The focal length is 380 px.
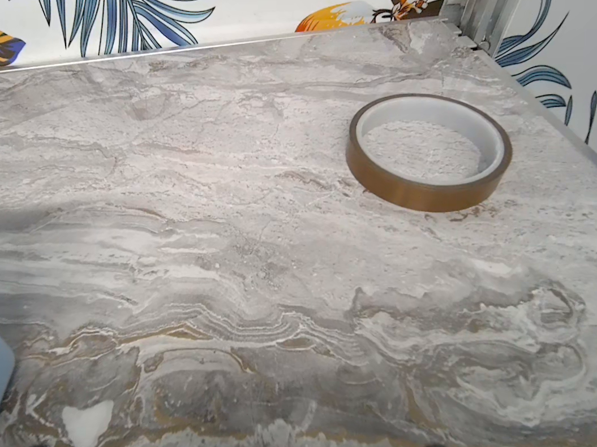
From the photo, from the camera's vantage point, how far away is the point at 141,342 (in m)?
0.165

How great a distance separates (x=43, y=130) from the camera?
274 millimetres

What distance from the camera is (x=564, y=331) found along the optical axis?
190 mm

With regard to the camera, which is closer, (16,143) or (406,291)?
(406,291)

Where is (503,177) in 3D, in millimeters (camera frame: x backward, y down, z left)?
(-267, -26, -127)

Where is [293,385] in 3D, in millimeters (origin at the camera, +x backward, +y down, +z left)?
(-161, 65, 3)

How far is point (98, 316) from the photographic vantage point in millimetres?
172

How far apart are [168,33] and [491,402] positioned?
40.5 centimetres

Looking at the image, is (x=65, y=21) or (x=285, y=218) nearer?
(x=285, y=218)

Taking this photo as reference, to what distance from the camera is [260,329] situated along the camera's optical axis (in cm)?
17.7

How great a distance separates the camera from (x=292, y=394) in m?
0.158

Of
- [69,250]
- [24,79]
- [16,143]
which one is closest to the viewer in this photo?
[69,250]

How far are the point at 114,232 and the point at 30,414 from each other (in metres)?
0.099

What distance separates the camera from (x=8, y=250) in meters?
0.194

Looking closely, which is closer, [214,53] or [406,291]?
[406,291]

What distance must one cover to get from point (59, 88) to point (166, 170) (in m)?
0.158

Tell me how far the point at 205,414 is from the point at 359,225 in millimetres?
130

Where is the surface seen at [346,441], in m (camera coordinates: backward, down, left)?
(-0.148, 0.080, -0.018)

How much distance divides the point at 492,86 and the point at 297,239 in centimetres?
22.9

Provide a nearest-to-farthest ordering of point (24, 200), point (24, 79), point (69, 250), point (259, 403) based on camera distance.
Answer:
point (259, 403) < point (69, 250) < point (24, 200) < point (24, 79)

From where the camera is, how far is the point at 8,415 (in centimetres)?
13.6

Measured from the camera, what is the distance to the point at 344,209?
237mm

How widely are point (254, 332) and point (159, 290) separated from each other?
5.4 cm
